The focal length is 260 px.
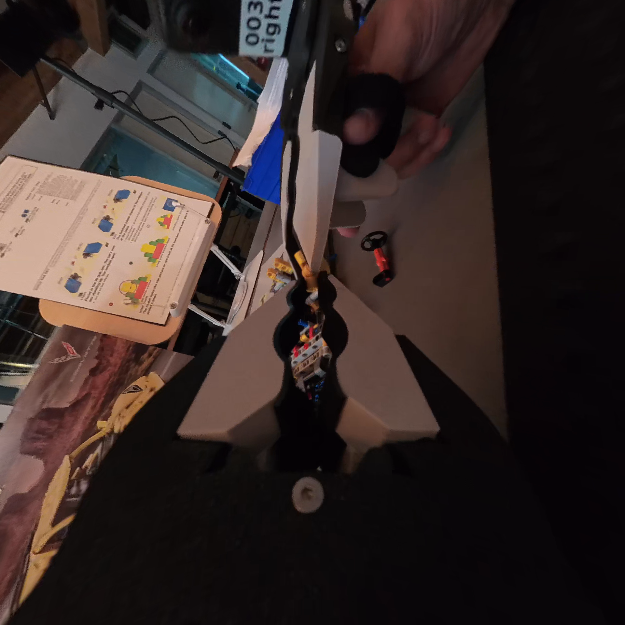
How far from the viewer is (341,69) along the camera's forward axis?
4.68 inches

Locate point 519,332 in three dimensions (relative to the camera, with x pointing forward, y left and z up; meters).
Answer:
(0.105, -0.083, -0.008)

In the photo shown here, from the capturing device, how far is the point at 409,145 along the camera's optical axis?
17.2cm

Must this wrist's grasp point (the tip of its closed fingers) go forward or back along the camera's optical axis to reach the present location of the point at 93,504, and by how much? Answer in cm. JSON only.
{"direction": "back", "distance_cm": 10.1}

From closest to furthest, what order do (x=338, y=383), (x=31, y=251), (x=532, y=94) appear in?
1. (x=338, y=383)
2. (x=532, y=94)
3. (x=31, y=251)

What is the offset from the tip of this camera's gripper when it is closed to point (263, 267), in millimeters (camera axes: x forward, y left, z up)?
(407, 104, 82)

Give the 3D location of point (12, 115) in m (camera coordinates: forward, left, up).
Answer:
(2.986, 3.419, 2.241)

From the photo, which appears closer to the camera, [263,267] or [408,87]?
[408,87]

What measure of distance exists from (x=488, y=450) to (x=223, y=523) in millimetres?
59

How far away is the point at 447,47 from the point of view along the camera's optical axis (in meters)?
0.154

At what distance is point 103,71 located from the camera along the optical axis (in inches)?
149.19

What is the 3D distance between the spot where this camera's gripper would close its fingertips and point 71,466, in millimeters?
434

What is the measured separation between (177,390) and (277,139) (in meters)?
0.471

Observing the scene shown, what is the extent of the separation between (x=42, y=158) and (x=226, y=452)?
4.872 m

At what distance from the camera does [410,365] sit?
3.30 inches

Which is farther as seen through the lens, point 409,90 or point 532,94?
point 409,90

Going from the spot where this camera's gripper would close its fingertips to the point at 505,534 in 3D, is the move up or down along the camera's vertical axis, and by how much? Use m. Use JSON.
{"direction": "down", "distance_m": 0.055}

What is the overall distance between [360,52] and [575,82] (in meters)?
0.104

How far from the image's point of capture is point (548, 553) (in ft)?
0.151

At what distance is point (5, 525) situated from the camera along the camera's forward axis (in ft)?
1.002

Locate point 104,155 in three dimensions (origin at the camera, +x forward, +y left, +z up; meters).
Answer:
(3.705, 2.941, 2.215)

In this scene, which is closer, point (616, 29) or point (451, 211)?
point (616, 29)

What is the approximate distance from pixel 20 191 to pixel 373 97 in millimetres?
747

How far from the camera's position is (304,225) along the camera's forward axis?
5.27 inches

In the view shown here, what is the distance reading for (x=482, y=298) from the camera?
14.1 centimetres

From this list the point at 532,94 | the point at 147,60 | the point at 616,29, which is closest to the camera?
the point at 616,29

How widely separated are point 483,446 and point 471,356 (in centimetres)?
8.5
